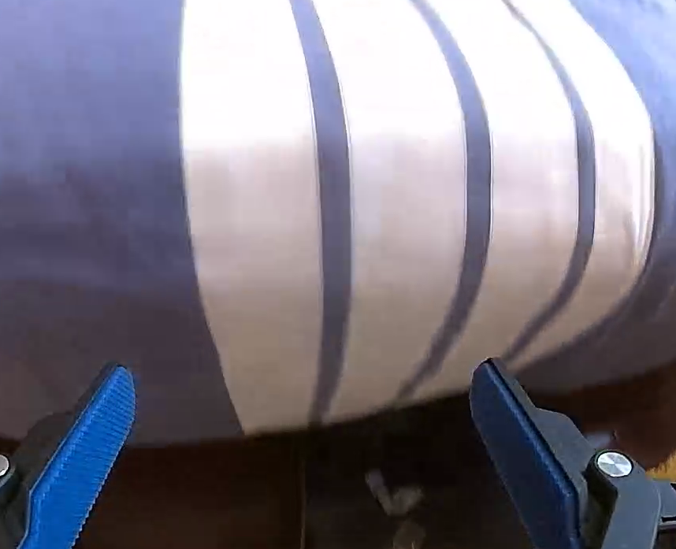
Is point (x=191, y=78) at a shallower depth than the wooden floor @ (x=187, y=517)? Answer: Yes.
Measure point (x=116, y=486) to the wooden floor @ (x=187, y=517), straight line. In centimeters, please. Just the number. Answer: 9.2
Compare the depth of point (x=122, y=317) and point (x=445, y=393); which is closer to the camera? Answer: point (x=122, y=317)
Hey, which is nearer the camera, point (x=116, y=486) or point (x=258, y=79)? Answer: point (x=258, y=79)
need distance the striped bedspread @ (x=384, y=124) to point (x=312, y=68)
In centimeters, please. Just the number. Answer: 3.2
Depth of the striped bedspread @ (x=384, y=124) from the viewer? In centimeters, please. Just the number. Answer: 15.7
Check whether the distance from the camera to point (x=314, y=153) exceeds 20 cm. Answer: No.
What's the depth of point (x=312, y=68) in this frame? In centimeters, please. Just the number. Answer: 15.9
